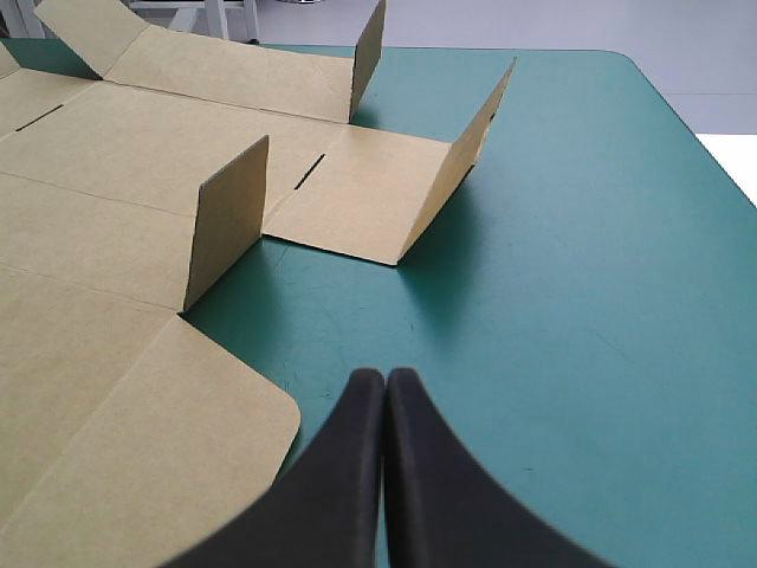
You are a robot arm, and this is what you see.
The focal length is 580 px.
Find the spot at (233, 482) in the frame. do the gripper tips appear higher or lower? higher
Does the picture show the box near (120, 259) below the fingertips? no
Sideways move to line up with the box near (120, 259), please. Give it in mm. left by 176 mm
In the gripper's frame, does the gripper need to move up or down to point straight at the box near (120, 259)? down
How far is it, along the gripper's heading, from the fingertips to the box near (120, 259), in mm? 268 mm
